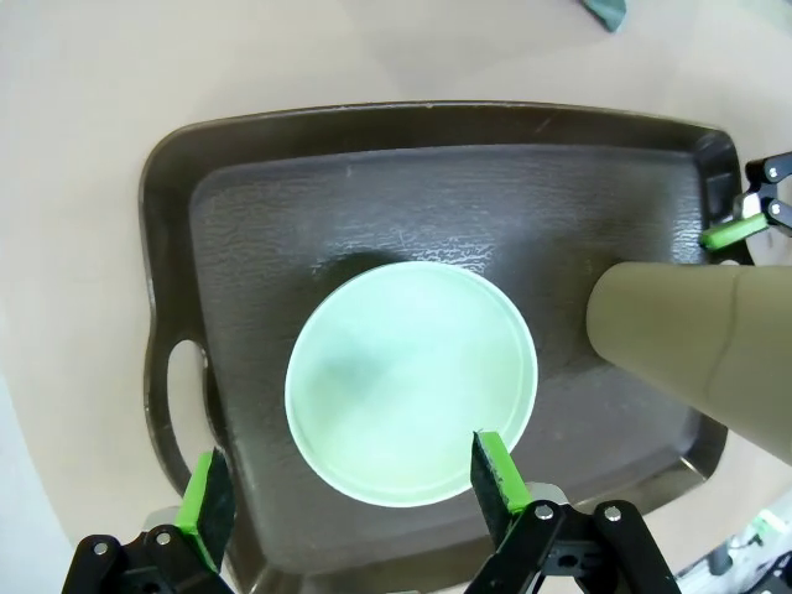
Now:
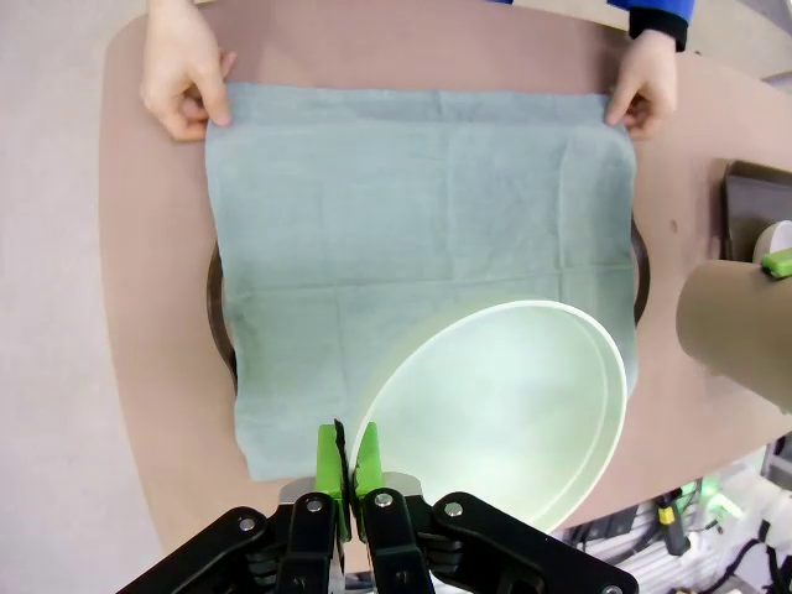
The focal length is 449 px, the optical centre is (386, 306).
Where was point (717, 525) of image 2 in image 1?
[758, 539]
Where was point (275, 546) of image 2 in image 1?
on the gripper
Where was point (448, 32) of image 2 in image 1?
out of view
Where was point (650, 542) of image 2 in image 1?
[693, 565]
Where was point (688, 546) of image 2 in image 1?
[730, 564]
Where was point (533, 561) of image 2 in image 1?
on the gripper
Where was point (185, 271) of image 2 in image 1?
[115, 361]
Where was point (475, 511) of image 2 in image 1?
on the gripper
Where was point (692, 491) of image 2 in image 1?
hidden
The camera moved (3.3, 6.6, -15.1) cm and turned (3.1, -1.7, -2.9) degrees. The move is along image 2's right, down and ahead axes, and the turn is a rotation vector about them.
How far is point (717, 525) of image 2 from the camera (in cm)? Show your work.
In image 1: (758, 539)
Lens distortion: too large to triangulate
Depth by eye ≈ 67.0 cm
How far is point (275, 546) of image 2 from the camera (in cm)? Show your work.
In image 1: it moves with the camera, so can't triangulate
Depth by eye ≈ 9.6 cm
